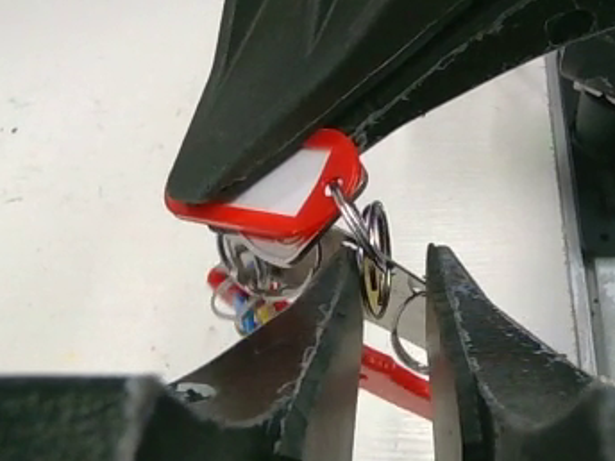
The surface at (67, 92) lies at roughly 62.2cm from the camera.
A straight line from the surface at (580, 138) to the surface at (553, 77) would be 8.4cm long.
The direct distance between the surface at (378, 438) and the surface at (67, 92) works out to 40.0cm.
The surface at (553, 77) has a depth from the camera of 53.9cm.
Of the pair the surface at (378, 438) and the surface at (126, 310), the one farther out is the surface at (126, 310).
